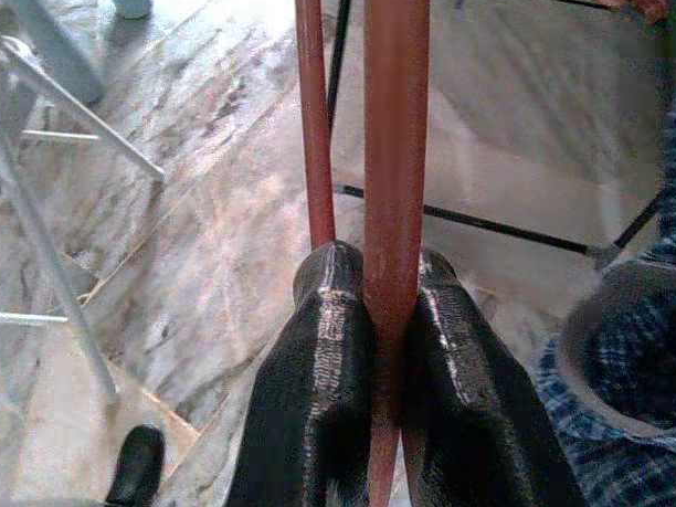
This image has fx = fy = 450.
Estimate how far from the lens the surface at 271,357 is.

Somewhere near 6.4cm.

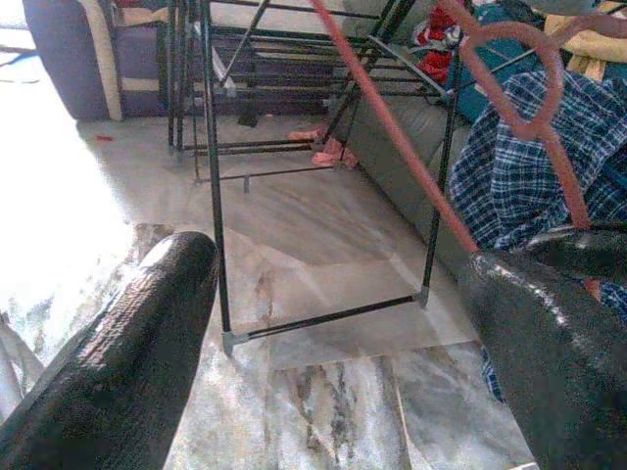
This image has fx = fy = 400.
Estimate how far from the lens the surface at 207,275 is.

Somewhere near 9.1cm.

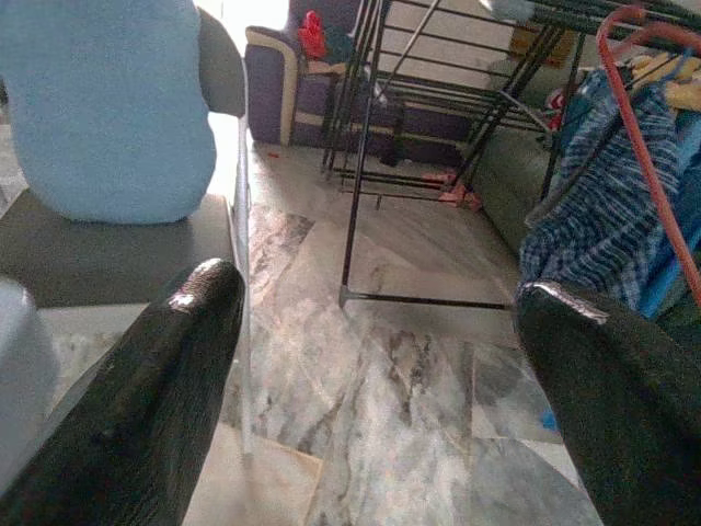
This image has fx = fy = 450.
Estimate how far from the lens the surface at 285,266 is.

Somewhere near 136.3cm.

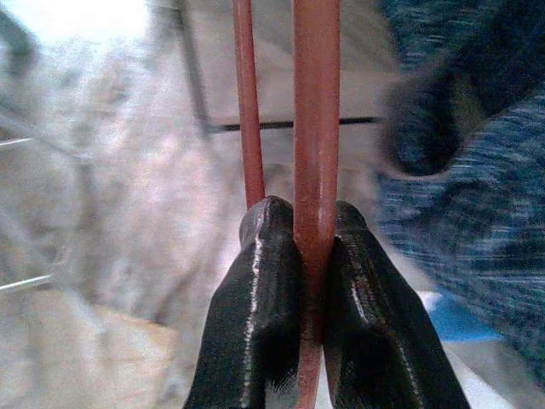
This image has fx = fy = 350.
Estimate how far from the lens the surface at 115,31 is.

Somewhere near 98.7cm.

